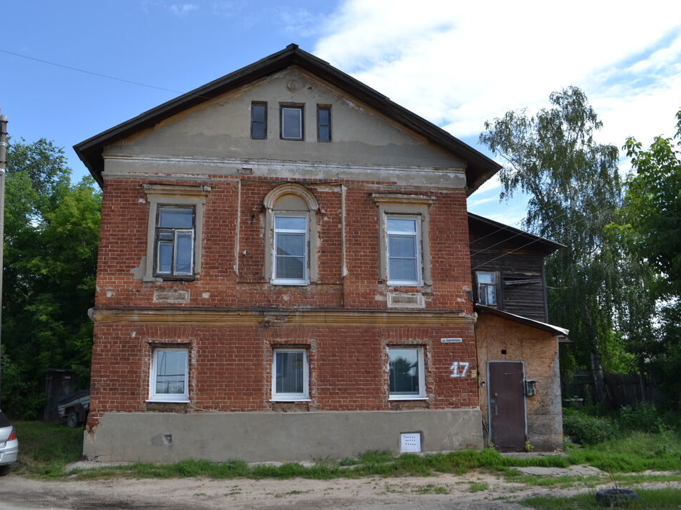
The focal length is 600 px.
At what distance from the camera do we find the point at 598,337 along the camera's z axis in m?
24.4

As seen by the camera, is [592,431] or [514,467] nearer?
[514,467]

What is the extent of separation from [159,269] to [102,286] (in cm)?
121

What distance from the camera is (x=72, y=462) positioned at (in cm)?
1210

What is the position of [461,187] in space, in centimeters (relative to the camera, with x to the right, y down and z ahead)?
(285, -159, 1429)

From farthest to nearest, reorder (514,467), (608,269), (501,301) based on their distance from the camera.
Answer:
(608,269), (501,301), (514,467)

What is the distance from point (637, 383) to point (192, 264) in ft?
56.5

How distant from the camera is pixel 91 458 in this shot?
12.0m

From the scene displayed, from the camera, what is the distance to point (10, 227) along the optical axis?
835 inches

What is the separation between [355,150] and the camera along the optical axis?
554 inches

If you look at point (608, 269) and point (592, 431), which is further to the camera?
point (608, 269)

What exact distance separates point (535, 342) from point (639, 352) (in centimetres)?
996

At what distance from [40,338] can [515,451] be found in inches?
587

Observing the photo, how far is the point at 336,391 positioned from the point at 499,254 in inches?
317

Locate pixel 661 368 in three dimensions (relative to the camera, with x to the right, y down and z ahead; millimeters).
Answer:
(11068, 3918, 20972)

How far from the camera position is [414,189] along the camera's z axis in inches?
555

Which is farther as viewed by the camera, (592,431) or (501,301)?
(501,301)

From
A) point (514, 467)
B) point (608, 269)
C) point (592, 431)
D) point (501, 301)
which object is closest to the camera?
point (514, 467)

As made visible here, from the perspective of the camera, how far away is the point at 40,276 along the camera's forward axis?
20.9 meters

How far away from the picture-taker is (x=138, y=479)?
1112 cm

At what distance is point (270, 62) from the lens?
13.8m

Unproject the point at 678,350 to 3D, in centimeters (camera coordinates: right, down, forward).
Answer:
(1138, 323, 2047)

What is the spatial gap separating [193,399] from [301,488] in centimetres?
328
